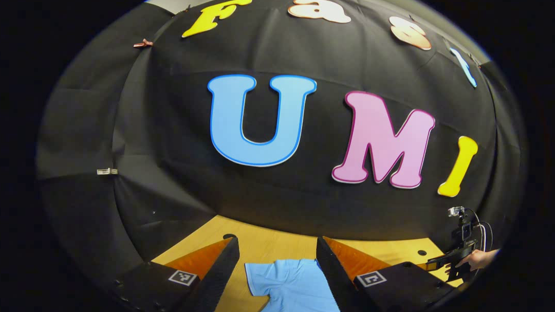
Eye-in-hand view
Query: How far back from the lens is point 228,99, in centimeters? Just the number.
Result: 46.1
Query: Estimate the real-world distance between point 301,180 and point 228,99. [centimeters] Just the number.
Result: 36.2
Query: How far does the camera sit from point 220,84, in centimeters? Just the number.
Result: 45.4
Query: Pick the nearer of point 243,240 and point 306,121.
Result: point 306,121
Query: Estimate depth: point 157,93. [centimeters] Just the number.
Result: 51.0
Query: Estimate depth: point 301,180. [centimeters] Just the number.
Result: 49.9
